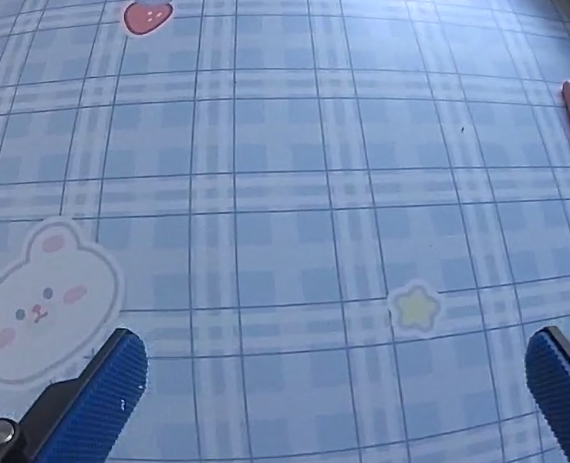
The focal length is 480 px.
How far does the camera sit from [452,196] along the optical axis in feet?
0.588

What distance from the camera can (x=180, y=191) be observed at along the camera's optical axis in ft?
0.569

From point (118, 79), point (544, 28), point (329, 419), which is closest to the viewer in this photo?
point (329, 419)

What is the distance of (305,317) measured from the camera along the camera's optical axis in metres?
0.159

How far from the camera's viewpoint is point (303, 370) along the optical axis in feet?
0.500

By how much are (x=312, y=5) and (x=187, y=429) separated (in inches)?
7.57

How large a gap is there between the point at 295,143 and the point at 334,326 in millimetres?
72

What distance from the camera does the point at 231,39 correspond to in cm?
20.2

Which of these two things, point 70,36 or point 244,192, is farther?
point 70,36

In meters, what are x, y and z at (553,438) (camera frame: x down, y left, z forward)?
(0.079, -0.097, 0.144)

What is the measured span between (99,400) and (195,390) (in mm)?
60

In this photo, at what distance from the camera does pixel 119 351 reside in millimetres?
103

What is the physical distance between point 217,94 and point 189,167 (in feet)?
0.117

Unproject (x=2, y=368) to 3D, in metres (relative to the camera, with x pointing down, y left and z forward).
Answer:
(0.050, 0.102, 0.144)

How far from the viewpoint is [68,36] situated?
0.199m

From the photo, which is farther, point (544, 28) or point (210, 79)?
point (544, 28)

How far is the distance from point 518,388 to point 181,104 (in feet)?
0.562

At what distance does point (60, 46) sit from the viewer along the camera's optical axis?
19.7 cm

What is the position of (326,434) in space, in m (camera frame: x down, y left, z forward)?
(0.066, -0.012, 0.145)

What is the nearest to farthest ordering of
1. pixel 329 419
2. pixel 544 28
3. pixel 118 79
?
1. pixel 329 419
2. pixel 118 79
3. pixel 544 28

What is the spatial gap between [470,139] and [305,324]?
0.106m

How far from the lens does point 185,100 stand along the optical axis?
7.41 inches
